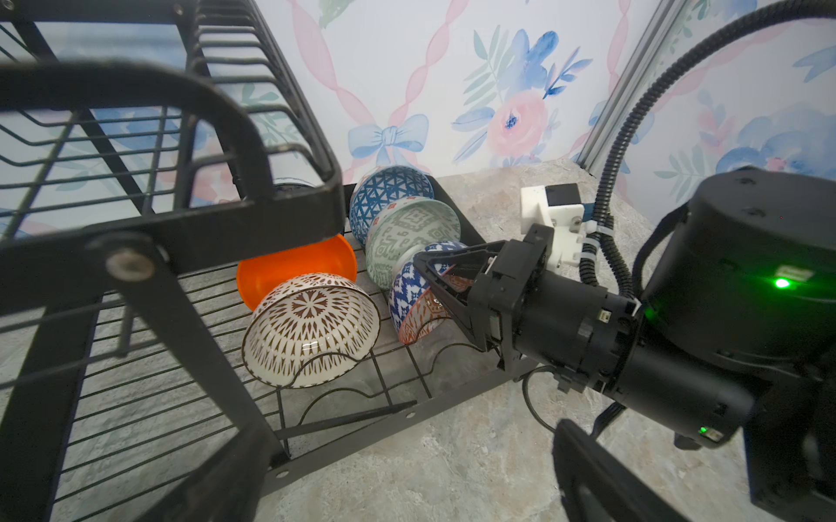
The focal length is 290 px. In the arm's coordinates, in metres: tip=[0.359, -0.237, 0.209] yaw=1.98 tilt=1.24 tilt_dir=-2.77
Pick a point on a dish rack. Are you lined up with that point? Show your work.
Dish rack: at (217, 231)
Spot straight below the gripper: (383, 521)
Gap right in the image ≈ -0.055 m
Gap up in the image ≈ 0.029 m
Image right, in the arm's axes = (cos(yaw), sin(yaw)) = (cos(1.98), sin(1.98)) = (-0.398, 0.917)
Image up, in the arm's axes = (-sin(yaw), cos(yaw)) = (-0.917, -0.398)
Move = gap right × image right + gap up × image up = -0.055 × (-0.398, 0.917) + 0.029 × (-0.917, -0.398) = (-0.005, -0.062) m
New position = tip + move = (0.359, -0.237) + (-0.005, -0.062) = (0.354, -0.299) m
Length of the move = √((-0.005)² + (-0.062)²) = 0.062 m
Lined up (within 0.02 m)? 0.062 ≥ 0.02, so no
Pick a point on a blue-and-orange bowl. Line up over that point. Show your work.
Blue-and-orange bowl: at (405, 294)
Spot straight below the gripper: (383, 521)
Gap right in the image ≈ 0.008 m
Gap up in the image ≈ 0.142 m
Image right, in the arm's axes = (cos(yaw), sin(yaw)) = (cos(1.98), sin(1.98)) = (-0.398, 0.917)
Image up, in the arm's axes = (-sin(yaw), cos(yaw)) = (-0.917, -0.398)
Move = gap right × image right + gap up × image up = 0.008 × (-0.398, 0.917) + 0.142 × (-0.917, -0.398) = (-0.133, -0.049) m
New position = tip + move = (0.359, -0.237) + (-0.133, -0.049) = (0.226, -0.286) m
Length of the move = √((-0.133)² + (-0.049)²) = 0.142 m
Lined up already (within 0.02 m)? 0.142 ≥ 0.02, so no
